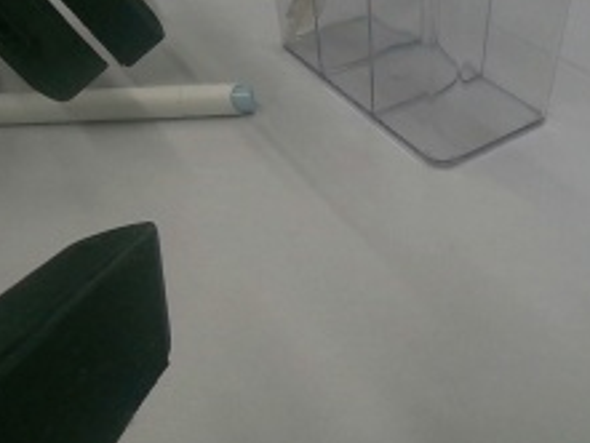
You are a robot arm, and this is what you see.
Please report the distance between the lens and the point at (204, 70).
27.9 centimetres
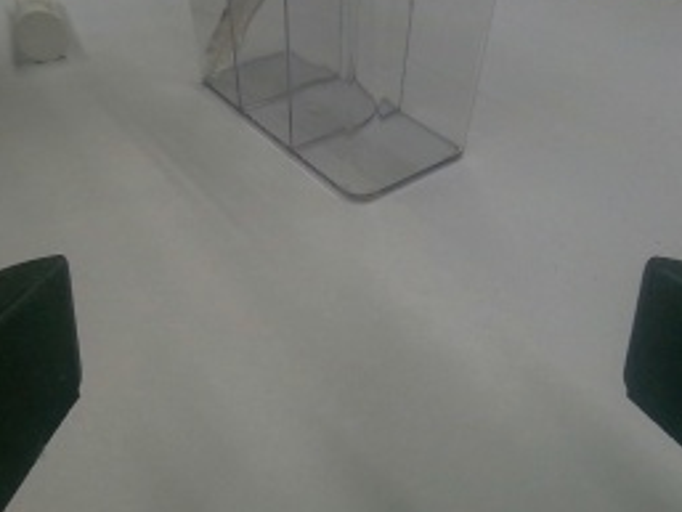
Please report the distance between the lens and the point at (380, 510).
13.5 centimetres
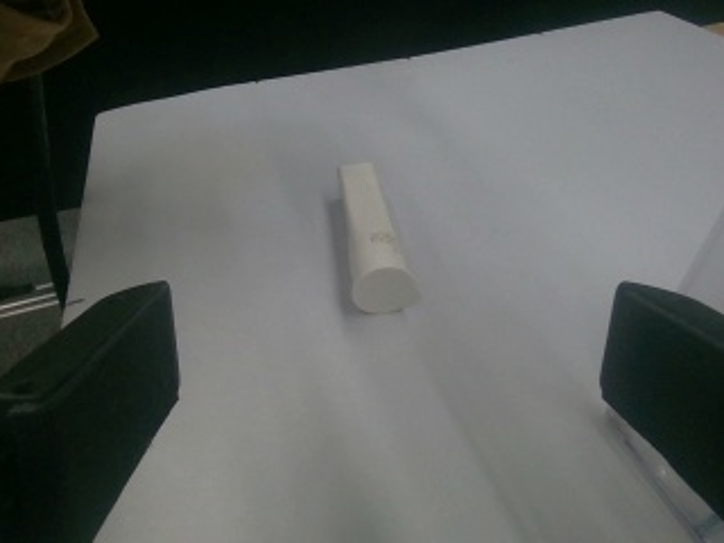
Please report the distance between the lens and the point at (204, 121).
34.6 centimetres
